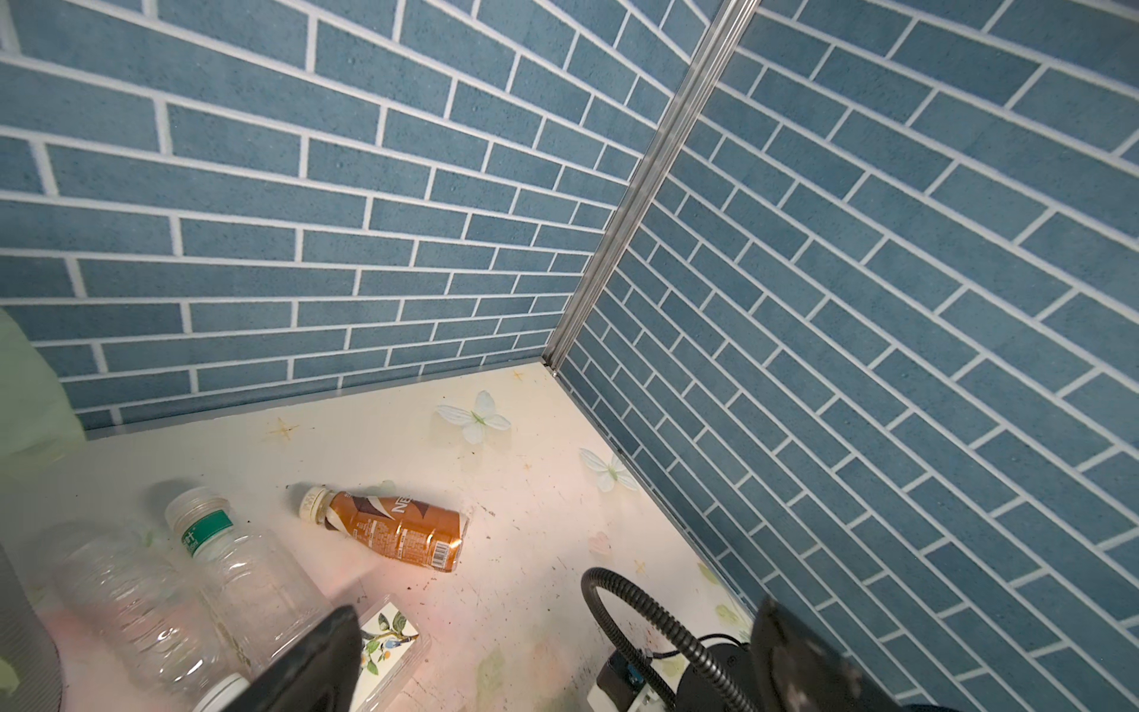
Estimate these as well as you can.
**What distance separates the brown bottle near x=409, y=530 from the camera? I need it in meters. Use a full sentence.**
The camera is separated from the brown bottle near x=409, y=530 by 0.403 meters.

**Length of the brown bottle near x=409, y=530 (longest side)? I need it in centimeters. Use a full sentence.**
Physically, the brown bottle near x=409, y=530 is about 16.6 centimeters in length.

